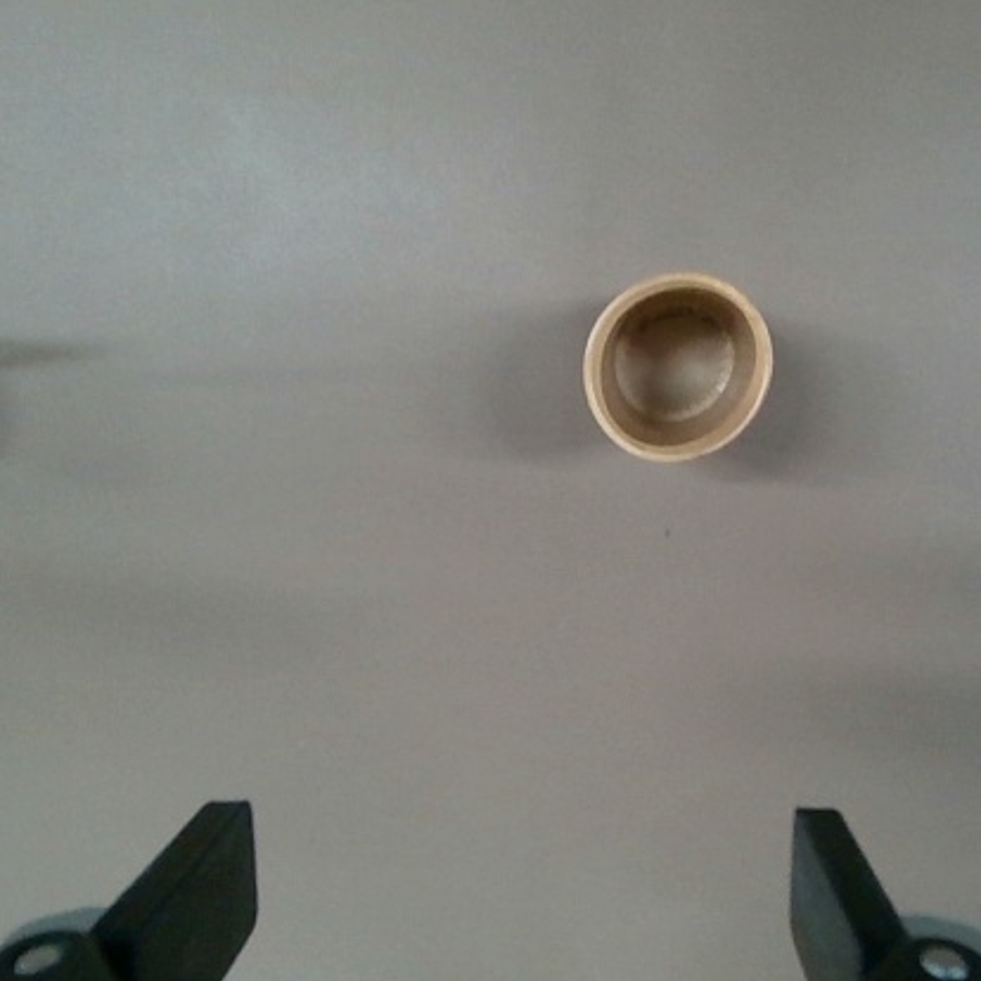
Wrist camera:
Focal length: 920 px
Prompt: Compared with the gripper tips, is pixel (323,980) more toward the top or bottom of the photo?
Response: Bottom.

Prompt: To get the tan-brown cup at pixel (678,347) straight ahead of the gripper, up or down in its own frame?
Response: Up.

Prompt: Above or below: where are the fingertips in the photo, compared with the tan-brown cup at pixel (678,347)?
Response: Below.

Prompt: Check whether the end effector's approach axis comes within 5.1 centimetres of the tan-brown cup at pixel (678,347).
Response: No.

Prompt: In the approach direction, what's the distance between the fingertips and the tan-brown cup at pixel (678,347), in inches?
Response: 14.1 inches.

